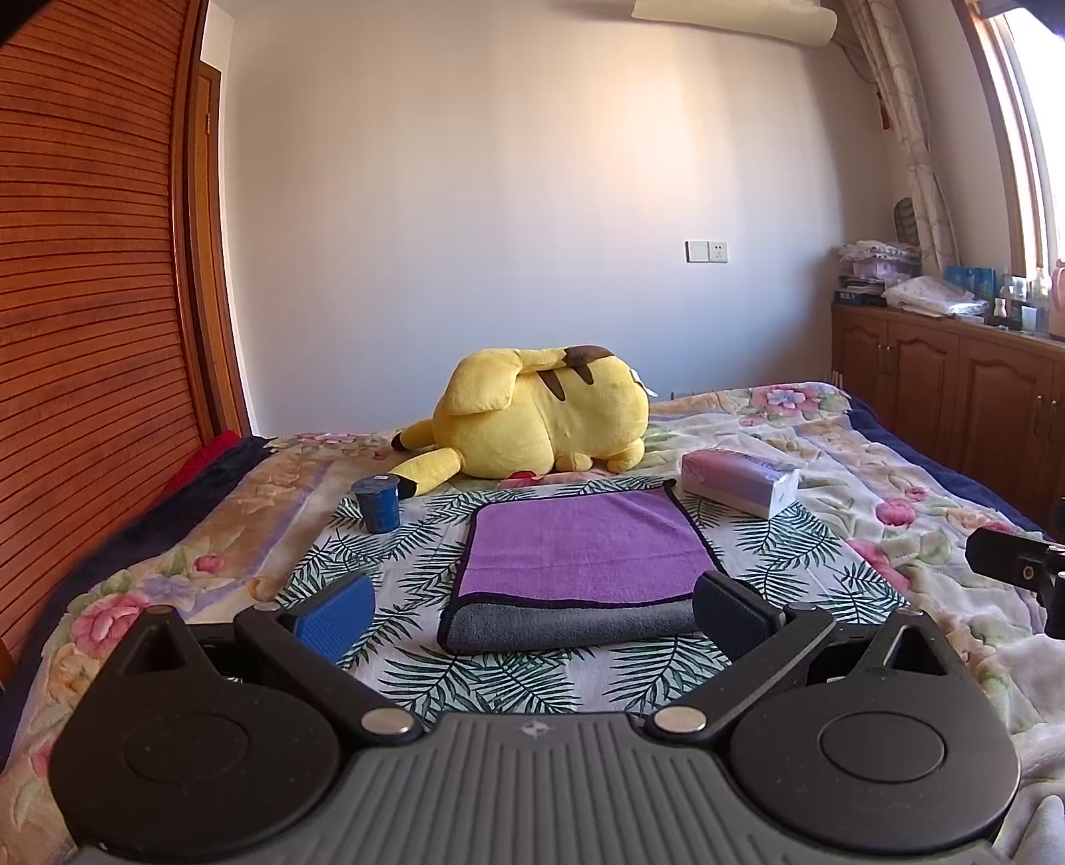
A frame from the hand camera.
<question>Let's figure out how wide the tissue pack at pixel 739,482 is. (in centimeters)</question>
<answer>7.6</answer>
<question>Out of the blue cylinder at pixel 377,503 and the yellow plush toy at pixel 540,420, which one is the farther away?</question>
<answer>yellow plush toy</answer>
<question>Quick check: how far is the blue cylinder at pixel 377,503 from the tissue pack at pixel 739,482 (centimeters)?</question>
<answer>48.4</answer>
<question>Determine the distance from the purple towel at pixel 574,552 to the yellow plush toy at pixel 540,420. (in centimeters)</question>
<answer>33.3</answer>
